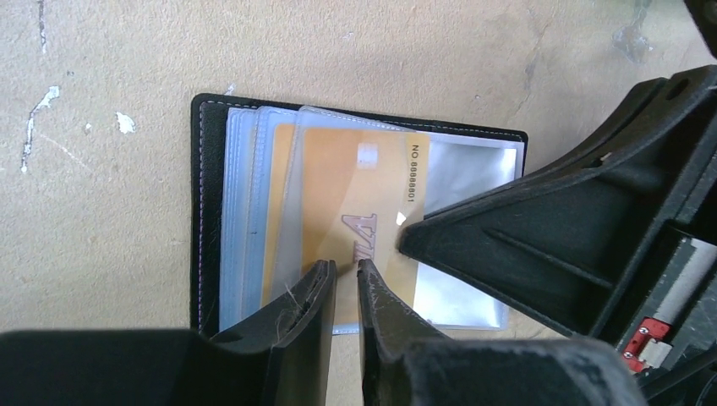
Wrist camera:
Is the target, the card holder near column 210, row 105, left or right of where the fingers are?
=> From what I can see, left.
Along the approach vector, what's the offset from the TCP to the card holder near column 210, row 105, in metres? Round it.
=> Still 0.04 metres.
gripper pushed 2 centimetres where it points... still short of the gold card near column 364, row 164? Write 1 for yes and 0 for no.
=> 1
